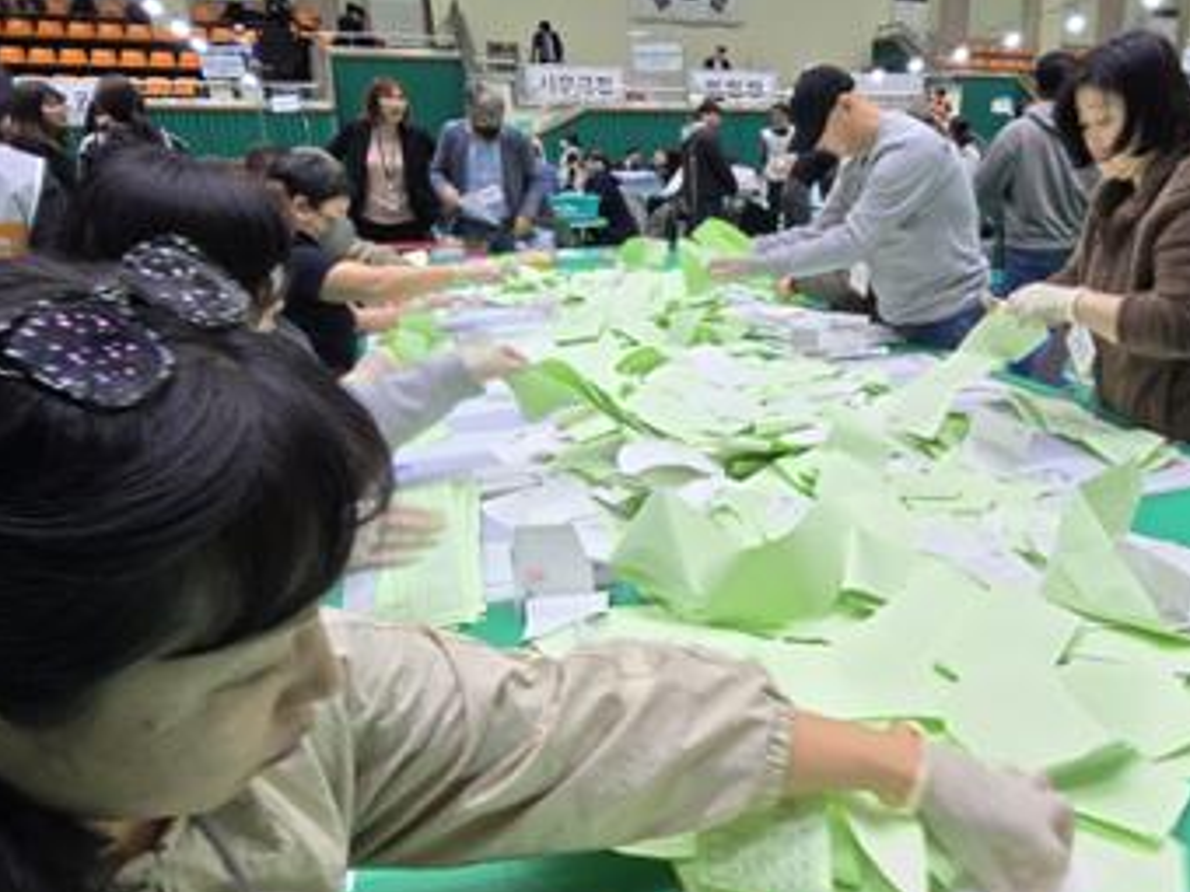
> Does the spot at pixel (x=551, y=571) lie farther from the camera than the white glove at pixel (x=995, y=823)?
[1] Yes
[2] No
1
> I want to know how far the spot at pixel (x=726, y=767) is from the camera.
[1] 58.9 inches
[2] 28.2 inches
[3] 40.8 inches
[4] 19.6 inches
3
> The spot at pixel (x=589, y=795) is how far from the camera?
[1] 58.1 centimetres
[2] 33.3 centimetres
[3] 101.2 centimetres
3
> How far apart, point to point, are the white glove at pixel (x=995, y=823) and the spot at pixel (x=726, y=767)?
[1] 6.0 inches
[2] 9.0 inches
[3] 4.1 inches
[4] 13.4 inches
2
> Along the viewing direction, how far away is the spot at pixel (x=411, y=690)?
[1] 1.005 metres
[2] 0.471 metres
1
